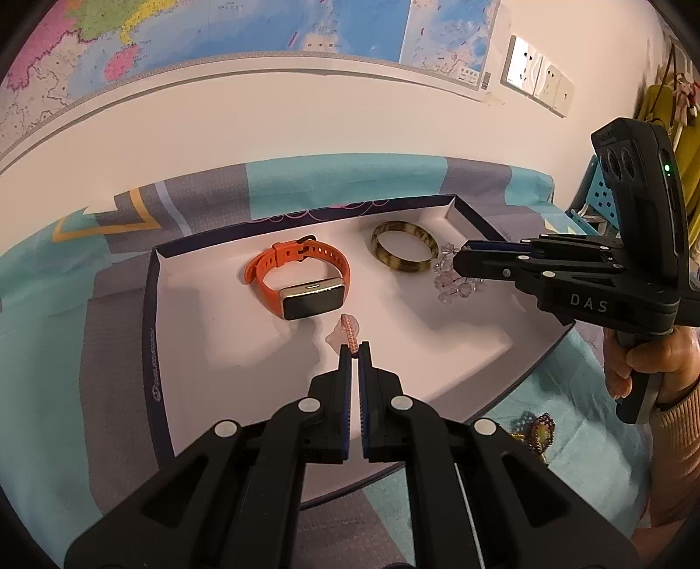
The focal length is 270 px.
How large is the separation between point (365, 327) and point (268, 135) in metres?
0.203

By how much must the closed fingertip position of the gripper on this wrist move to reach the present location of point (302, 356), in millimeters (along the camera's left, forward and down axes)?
(30, 28, 10)

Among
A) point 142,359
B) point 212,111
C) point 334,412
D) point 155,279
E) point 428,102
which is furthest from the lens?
point 428,102

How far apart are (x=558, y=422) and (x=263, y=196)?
333 millimetres

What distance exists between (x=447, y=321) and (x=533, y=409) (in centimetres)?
9.9

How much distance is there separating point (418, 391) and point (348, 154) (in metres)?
0.244

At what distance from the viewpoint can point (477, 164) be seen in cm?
35.4

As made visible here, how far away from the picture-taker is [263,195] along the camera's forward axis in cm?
24.8

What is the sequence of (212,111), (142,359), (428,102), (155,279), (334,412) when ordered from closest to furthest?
(334,412) → (142,359) → (155,279) → (212,111) → (428,102)

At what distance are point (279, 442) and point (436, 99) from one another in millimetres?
358

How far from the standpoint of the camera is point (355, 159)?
0.275 m

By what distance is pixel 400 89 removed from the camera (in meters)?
0.240

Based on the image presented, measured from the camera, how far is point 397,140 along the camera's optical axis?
0.950ft

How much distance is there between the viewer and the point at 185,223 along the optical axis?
0.748 feet

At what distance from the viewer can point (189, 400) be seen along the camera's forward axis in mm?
124

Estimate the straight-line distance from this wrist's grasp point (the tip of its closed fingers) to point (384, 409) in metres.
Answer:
0.053

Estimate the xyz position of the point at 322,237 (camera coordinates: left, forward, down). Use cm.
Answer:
(2.5, 22.6, -3.8)

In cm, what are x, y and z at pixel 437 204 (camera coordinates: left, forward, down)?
(-9.1, 26.9, -8.3)

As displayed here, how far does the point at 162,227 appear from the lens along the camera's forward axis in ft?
0.714

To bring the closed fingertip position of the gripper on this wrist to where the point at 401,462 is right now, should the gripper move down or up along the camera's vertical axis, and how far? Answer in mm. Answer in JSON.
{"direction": "down", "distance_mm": 47}

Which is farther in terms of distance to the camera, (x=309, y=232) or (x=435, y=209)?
(x=435, y=209)

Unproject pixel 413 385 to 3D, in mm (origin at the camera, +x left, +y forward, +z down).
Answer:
(-38, 155, 64)

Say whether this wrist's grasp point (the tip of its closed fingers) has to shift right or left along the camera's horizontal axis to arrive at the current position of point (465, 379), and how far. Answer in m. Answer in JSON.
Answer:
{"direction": "right", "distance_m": 0.077}

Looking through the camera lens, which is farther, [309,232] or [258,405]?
[309,232]

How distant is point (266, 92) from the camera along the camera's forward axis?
0.638 feet

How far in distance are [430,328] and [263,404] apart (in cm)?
12.2
